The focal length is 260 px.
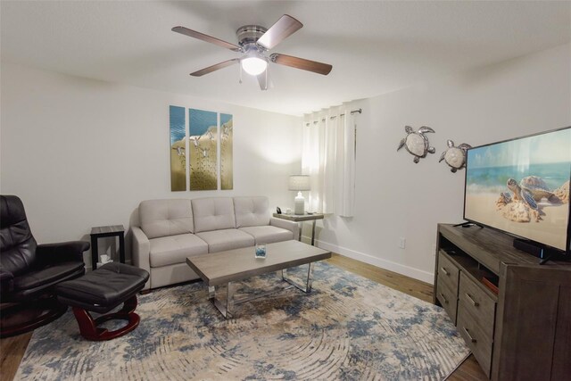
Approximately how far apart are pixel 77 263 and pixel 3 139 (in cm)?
153

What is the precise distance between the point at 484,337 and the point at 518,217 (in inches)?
31.2

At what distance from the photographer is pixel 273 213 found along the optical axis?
4574 millimetres

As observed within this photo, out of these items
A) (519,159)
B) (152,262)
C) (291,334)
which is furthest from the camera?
(152,262)

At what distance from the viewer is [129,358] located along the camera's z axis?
177cm

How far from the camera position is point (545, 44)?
2.14 metres

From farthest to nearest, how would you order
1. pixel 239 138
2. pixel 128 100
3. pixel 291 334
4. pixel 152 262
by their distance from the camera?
pixel 239 138 → pixel 128 100 → pixel 152 262 → pixel 291 334

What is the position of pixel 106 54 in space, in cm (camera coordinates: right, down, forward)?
(-164, -124, 242)

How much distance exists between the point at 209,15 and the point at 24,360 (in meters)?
2.61

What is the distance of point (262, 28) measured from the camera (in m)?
1.95

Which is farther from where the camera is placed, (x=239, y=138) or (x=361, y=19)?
(x=239, y=138)

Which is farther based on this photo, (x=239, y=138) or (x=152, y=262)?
(x=239, y=138)

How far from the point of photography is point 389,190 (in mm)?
3494

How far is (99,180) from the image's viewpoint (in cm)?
319

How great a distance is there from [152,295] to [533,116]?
3942 mm

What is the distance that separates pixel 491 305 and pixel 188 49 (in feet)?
9.52

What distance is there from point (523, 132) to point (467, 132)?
45 centimetres

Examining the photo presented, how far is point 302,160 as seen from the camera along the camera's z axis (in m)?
4.75

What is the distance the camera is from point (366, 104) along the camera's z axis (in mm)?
3721

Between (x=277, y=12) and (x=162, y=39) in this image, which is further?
(x=162, y=39)

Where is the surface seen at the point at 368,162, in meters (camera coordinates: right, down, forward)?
(1.17, -0.39, 3.74)

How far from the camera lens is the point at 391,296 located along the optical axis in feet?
8.92

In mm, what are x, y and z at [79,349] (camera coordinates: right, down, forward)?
(-1443, 1114, 1852)
